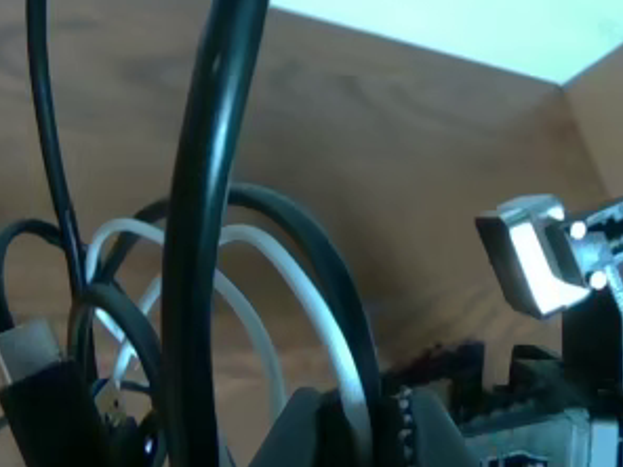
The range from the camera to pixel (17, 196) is 43 cm.
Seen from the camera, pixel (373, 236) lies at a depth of 61 cm.
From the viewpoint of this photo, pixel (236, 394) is 47 cm away.
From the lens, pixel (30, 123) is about 46 cm away.
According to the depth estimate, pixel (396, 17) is 73 cm from the camera.
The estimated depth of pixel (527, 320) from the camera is 70 cm.
